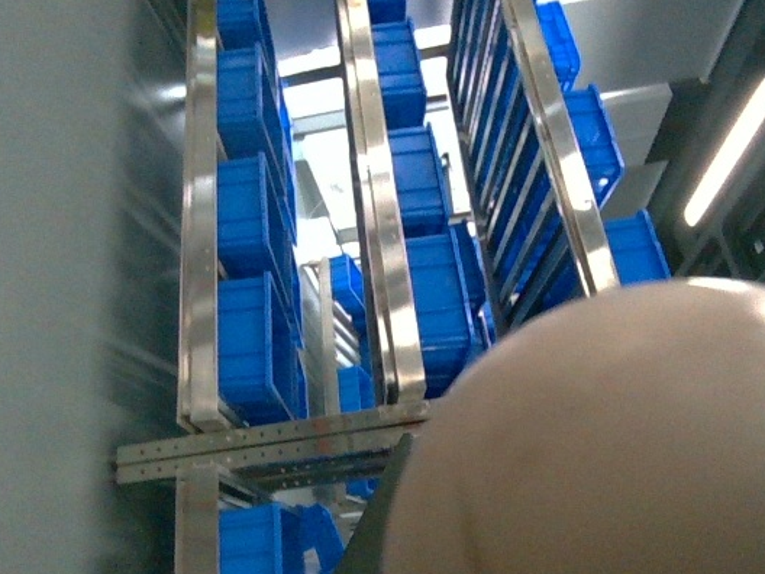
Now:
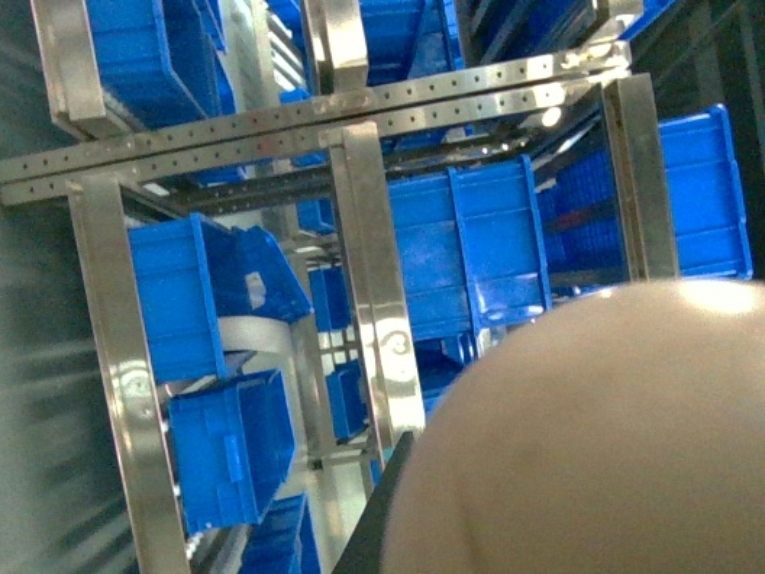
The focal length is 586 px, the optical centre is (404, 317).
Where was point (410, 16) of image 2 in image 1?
[459, 349]
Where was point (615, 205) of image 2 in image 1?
hidden
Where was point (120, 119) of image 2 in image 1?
[225, 418]
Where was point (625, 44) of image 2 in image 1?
hidden
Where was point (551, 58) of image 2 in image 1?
hidden
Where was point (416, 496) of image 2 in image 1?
on the gripper
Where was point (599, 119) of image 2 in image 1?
hidden
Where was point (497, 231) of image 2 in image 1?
hidden
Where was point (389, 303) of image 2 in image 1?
out of view
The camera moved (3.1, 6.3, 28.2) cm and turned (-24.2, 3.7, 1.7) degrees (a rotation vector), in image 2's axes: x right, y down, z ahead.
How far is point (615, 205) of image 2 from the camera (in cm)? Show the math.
In image 1: hidden, so can't triangulate
Depth by eye ≈ 103.0 cm
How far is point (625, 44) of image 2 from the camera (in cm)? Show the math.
In image 1: hidden, so can't triangulate
Depth by eye ≈ 116.8 cm
